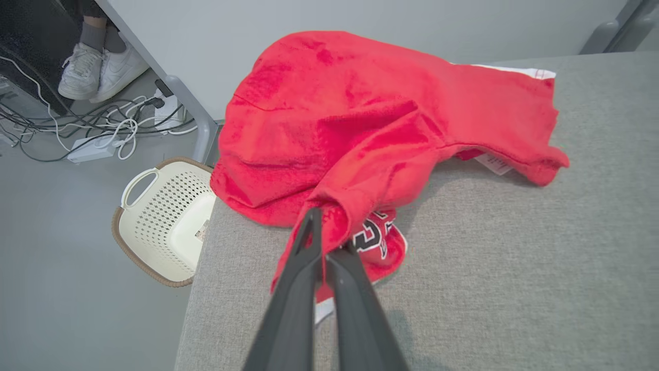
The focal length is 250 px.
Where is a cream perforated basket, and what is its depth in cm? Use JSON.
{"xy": [164, 221], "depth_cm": 66.0}
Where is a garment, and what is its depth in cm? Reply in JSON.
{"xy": [361, 124], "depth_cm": 18.9}
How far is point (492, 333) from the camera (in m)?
0.17
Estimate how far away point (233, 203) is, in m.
0.24
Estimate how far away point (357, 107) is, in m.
0.19
